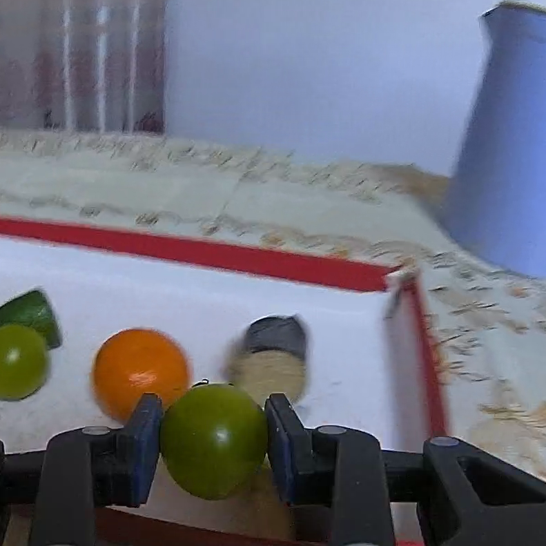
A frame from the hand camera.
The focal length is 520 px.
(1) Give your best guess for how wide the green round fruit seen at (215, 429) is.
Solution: Roughly 0.030 m.
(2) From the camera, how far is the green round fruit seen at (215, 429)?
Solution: Its depth is about 0.127 m.
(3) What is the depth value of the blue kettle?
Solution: The depth is 0.368 m.
